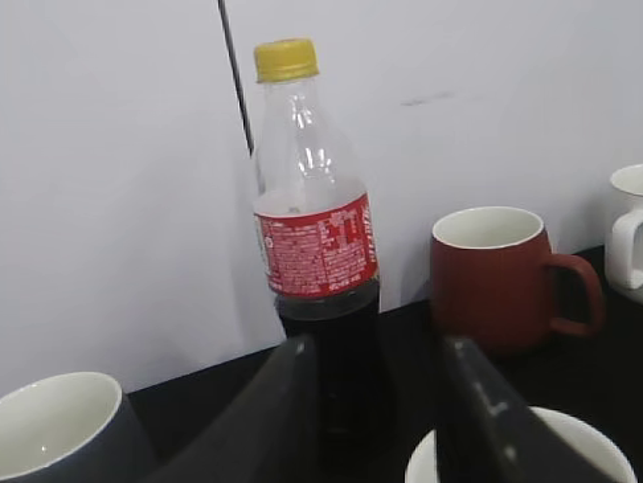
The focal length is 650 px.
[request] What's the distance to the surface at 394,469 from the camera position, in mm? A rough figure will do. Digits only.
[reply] 352
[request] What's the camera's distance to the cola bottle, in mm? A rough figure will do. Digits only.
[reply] 318
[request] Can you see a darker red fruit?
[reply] nope
